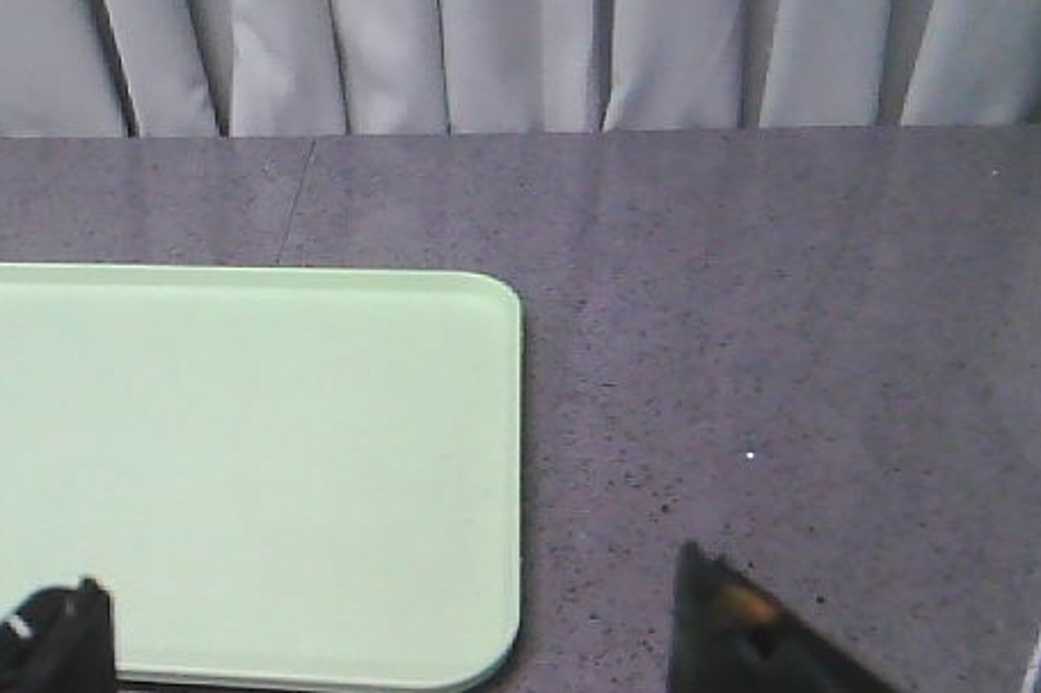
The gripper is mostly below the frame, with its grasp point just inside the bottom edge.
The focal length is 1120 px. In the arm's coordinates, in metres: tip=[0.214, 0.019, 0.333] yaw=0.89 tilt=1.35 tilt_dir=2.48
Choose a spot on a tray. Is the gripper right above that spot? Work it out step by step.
Tray: at (266, 451)
Going straight down, the gripper lands: below the image
Offset right in the image ≈ -0.067 m
Offset up in the image ≈ 0.304 m
Image right, in the arm's axes = (cos(yaw), sin(yaw)) = (cos(0.89), sin(0.89)) = (0.629, 0.777)
Image up, in the arm's axes = (-sin(yaw), cos(yaw)) = (-0.777, 0.629)
Move = offset right × image right + offset up × image up = -0.067 × (0.629, 0.777) + 0.304 × (-0.777, 0.629) = (-0.278, 0.139) m
New position = tip + move = (0.214, 0.019) + (-0.278, 0.139) = (-0.064, 0.158) m
Length of the move = √((-0.278)² + 0.139²) = 0.311 m
Lined up (within 0.02 m)? 0.311 ≥ 0.02, so no
